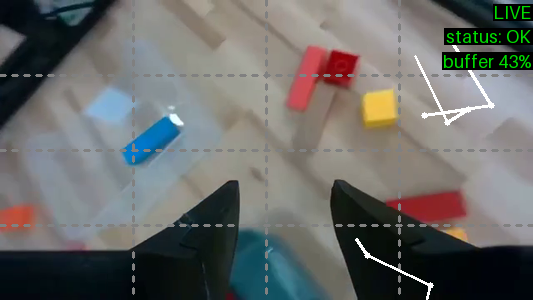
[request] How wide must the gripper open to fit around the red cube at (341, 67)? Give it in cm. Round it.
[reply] 3
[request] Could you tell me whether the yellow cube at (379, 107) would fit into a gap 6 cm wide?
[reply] Yes
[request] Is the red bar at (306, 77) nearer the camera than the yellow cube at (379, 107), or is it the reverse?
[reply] yellow cube
